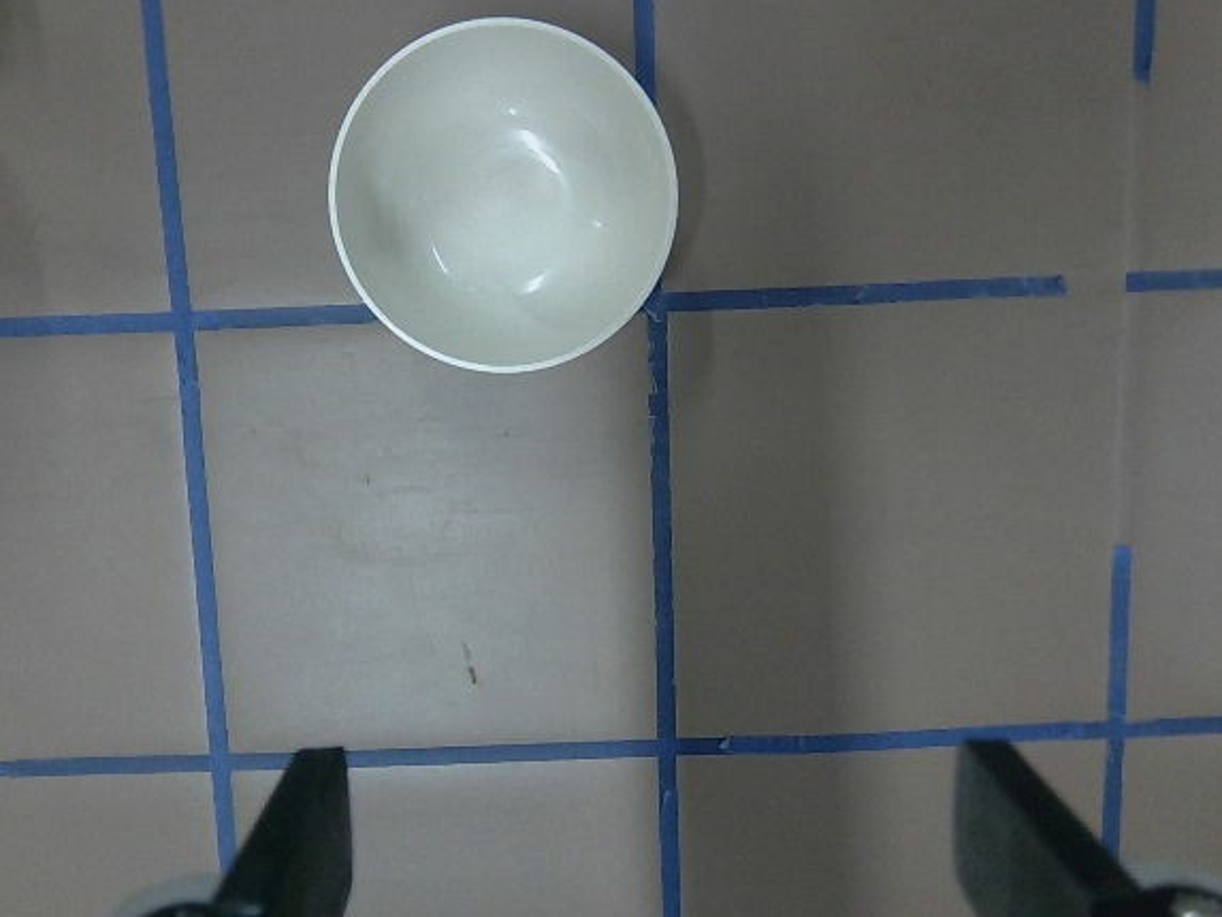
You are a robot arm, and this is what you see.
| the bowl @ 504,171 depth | 496 millimeters |
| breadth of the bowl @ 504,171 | 156 millimeters |
